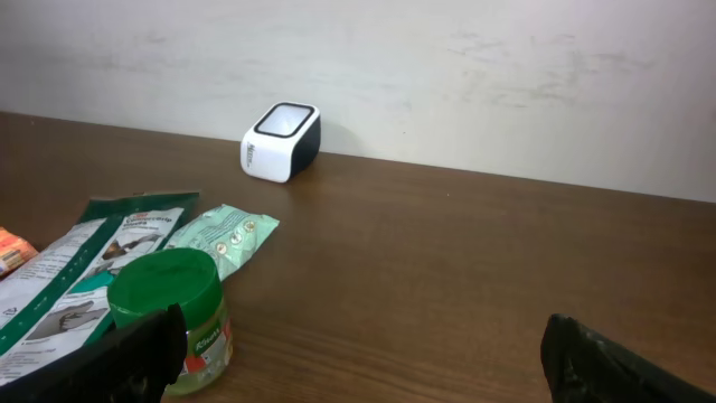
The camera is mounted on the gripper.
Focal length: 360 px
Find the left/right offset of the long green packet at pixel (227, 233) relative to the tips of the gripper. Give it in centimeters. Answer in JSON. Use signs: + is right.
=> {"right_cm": -12.5}
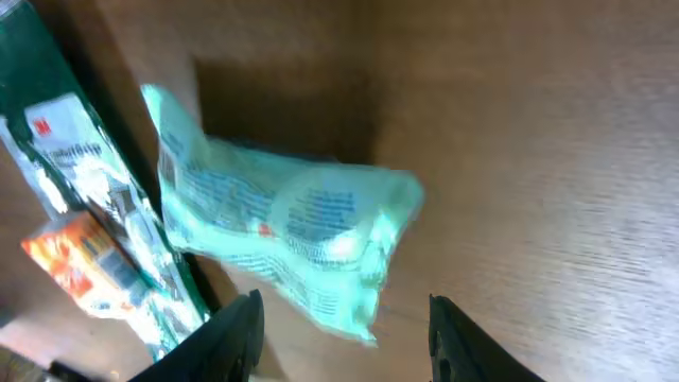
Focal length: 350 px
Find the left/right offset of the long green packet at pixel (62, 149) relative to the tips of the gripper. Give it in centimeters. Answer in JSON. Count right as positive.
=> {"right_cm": -15.7}
